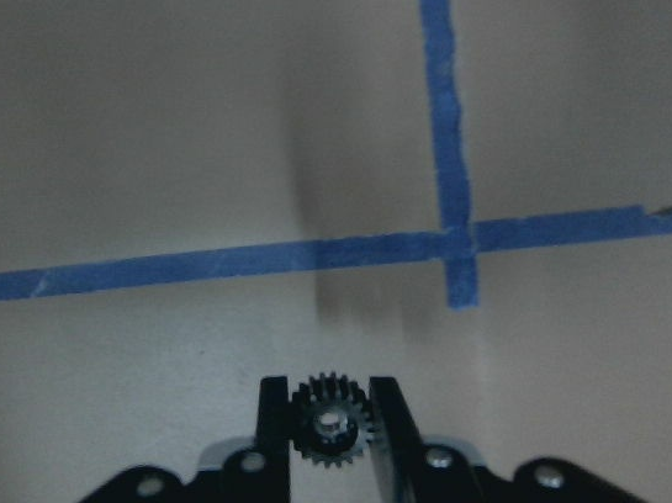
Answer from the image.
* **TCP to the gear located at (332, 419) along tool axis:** 0.008 meters.
